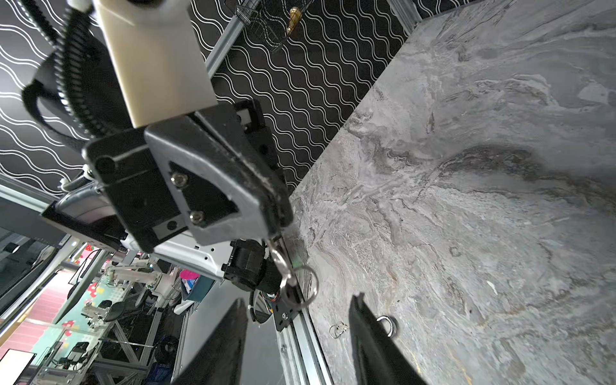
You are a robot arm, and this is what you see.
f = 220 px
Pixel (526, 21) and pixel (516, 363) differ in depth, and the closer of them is pixel (516, 363).
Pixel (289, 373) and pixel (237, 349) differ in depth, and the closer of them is pixel (237, 349).
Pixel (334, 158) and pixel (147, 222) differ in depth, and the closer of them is pixel (147, 222).
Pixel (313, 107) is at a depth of 70 cm.
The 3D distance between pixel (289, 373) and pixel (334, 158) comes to 47 cm.
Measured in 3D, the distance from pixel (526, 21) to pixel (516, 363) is 49 cm.
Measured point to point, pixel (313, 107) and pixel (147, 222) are 65 cm apart.
